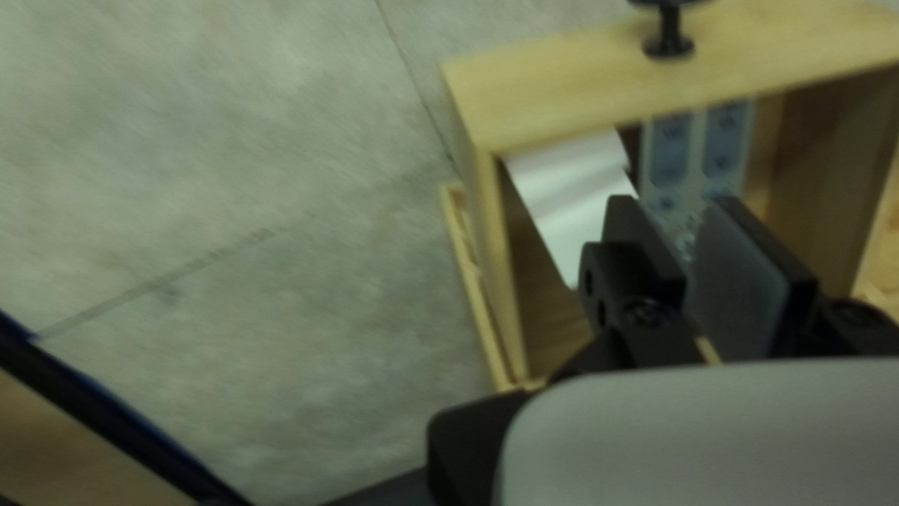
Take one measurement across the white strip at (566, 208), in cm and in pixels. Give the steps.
True span ≈ 3.9 cm
Edges: (534, 226), (627, 178)
Span in the image = √((627 - 534)² + (226 - 178)²) = 105 px
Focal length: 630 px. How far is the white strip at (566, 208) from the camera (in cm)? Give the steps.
Depth = focal length · true span / span in the image = 630 · 3.9 / 105 = 23.4 cm
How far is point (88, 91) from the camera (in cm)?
32.5
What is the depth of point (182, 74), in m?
0.327
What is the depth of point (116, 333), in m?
0.432
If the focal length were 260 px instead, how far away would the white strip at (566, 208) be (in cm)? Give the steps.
Depth = focal length · true span / span in the image = 260 · 3.9 / 105 = 9.7 cm
